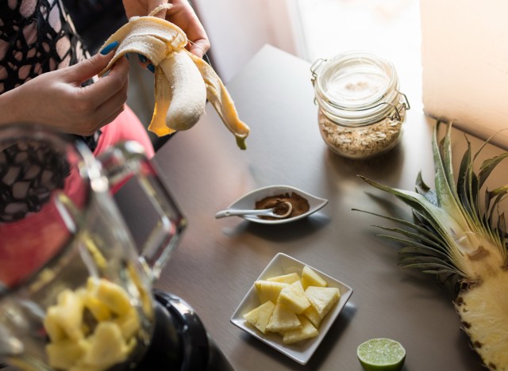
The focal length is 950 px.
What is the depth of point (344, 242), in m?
1.25
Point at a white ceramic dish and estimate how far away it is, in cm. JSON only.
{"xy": [275, 338], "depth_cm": 116.6}
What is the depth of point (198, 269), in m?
1.28
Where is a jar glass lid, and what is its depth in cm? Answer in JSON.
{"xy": [356, 80], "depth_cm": 131.1}
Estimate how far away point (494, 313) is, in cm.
110.0
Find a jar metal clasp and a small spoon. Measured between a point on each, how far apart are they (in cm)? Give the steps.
Jar metal clasp: at (396, 109), depth ≈ 127.5 cm
Small spoon: at (255, 212), depth ≈ 129.1 cm
Offset across the image ≈ 23.5 cm
Depth offset = 129.1 − 127.5 = 1.6 cm
Distance = √(offset across the image² + depth offset²) = √(23.5² + 1.6²) = 23.6 cm
